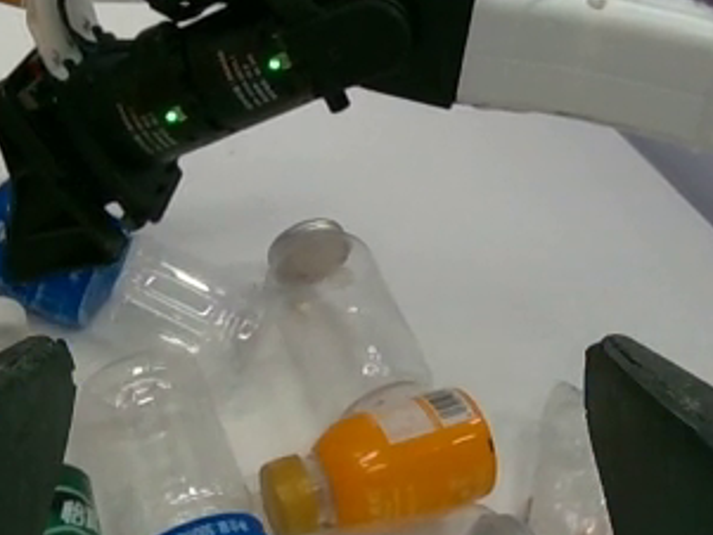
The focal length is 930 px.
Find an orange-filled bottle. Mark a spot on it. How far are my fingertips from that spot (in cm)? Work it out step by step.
Where the fingertips would meet: pixel (327, 344), depth ~ 14.9 cm
Orange-filled bottle: pixel (413, 455), depth ~ 47.3 cm
Ahead = object depth - fingertip depth = 47.3 - 14.9 = 32.4 cm
Right of the fingertips ~ 3.1 cm
Down from the fingertips ~ 9.2 cm
Total distance = sqrt(ahead**2 + right**2 + down**2) = sqrt(32.4**2 + 3.1**2 + 9.2**2) = 33.8 cm
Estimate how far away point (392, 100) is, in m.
0.834
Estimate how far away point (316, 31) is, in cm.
37.0
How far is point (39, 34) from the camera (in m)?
0.418
